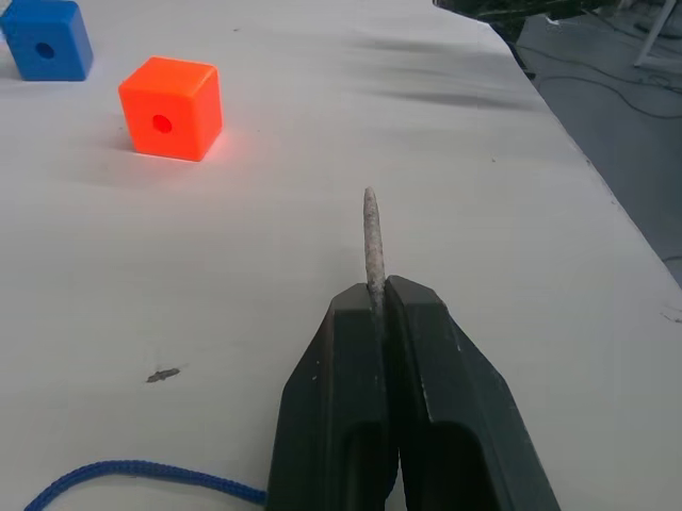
Q: How far does the camera sit from the spot at pixel (548, 164) in centimeters?
A: 20.1 cm
Q: Which is closer to where the photo was taken from, the spot at pixel (195, 101) or the spot at pixel (392, 315)?
A: The spot at pixel (392, 315)
Q: How far from the camera would you say the spot at pixel (406, 367) is in centimeters?
A: 6.7 cm
Q: What distance separates the spot at pixel (222, 333) from the camera in centimeters?
A: 11.5 cm
Q: Hey, which is nearer the camera, the spot at pixel (166, 176) or the spot at pixel (85, 480)?
A: The spot at pixel (85, 480)
